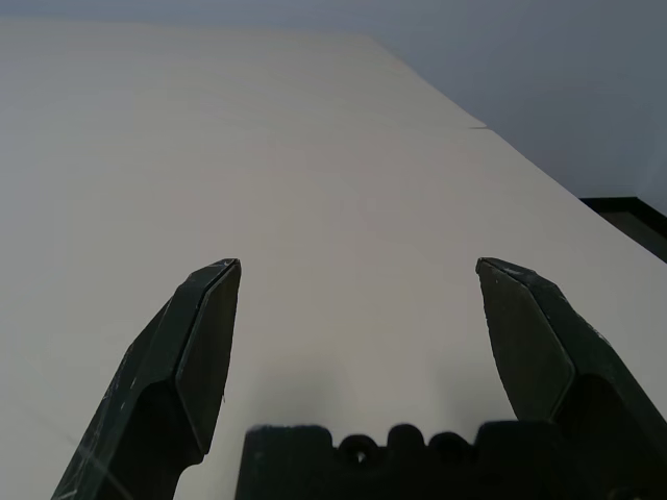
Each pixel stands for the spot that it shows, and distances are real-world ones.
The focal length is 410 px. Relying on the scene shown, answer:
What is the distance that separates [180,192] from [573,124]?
112.8 cm

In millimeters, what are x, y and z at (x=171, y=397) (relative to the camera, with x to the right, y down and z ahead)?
(-29, 27, 75)

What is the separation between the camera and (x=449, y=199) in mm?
314

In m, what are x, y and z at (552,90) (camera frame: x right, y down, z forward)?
(0.556, -0.397, 1.001)

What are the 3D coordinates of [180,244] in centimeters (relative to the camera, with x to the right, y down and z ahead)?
(-8.9, -0.4, 24.9)

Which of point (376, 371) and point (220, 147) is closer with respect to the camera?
point (376, 371)

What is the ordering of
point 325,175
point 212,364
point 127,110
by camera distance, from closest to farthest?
point 212,364
point 325,175
point 127,110

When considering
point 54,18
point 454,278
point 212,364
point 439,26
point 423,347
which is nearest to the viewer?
point 212,364

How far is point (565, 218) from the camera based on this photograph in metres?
0.299

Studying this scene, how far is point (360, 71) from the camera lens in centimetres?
63.8

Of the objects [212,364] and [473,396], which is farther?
[473,396]

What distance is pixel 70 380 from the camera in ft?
0.554

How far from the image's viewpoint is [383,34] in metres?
0.836

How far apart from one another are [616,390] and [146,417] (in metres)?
0.081

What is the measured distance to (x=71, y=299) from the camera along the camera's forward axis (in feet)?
0.677

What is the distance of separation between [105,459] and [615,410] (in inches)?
3.26

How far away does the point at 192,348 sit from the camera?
3.20 inches

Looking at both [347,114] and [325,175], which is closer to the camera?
[325,175]

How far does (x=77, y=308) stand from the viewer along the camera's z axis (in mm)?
201

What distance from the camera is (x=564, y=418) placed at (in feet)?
0.256

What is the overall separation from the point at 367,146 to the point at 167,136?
189 mm

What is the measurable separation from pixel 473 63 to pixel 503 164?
25.94 inches

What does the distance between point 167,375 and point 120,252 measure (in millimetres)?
191
